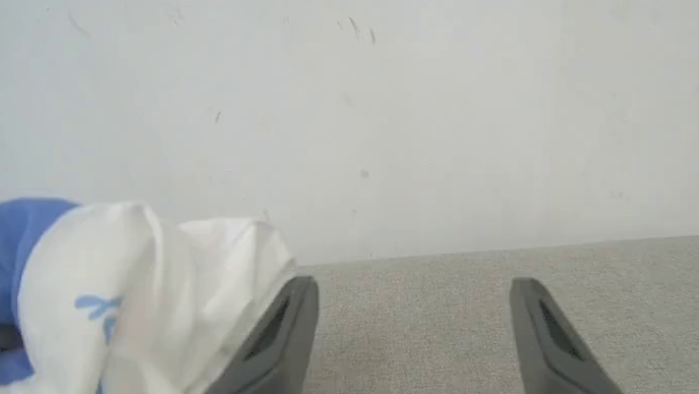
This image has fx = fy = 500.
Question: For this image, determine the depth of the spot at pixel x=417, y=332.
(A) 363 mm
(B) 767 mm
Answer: (A) 363 mm

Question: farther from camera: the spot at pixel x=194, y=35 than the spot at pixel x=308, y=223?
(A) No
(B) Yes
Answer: (A) No

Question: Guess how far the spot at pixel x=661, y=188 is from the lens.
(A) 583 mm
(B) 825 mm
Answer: (A) 583 mm

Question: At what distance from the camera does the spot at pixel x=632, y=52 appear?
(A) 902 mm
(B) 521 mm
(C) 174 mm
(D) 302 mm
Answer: (B) 521 mm

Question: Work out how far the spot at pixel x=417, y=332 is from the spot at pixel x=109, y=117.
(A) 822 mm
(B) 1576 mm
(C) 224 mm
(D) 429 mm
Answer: (D) 429 mm

